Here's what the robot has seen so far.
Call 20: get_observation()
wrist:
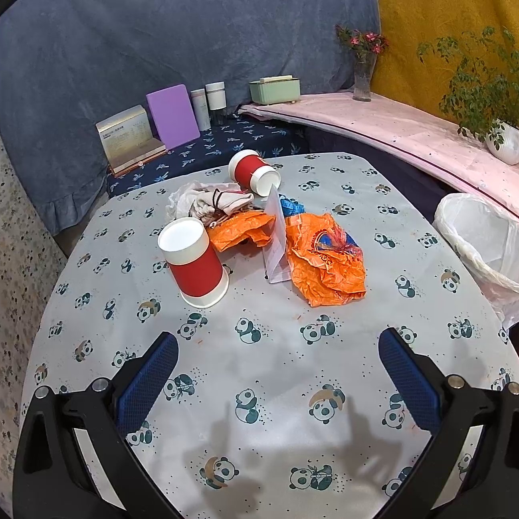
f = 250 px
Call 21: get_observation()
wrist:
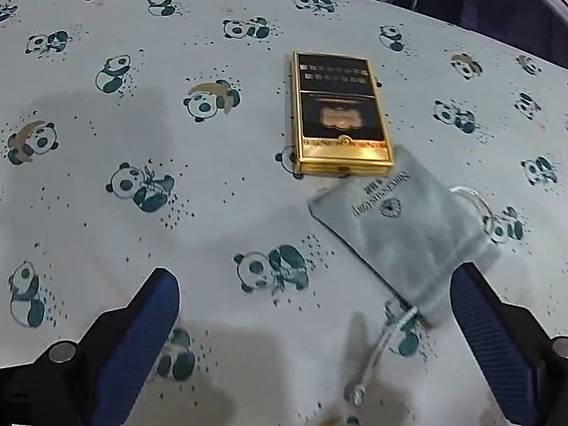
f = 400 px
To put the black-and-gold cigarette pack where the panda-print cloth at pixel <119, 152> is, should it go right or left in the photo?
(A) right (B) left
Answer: (B) left
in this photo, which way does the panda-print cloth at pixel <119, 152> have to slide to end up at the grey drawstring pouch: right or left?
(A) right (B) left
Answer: (A) right
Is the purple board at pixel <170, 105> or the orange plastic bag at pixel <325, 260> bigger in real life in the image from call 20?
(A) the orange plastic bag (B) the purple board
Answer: (B) the purple board
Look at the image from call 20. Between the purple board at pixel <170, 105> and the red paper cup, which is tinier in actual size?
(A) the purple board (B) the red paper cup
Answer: (B) the red paper cup
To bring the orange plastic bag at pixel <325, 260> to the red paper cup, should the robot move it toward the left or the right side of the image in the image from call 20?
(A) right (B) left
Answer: (B) left
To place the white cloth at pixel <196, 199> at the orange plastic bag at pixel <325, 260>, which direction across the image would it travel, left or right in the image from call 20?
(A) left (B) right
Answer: (B) right
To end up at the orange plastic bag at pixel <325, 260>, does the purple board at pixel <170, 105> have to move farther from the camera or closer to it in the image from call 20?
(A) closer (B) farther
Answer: (A) closer
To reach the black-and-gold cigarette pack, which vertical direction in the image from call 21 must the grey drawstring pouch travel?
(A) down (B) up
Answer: (B) up
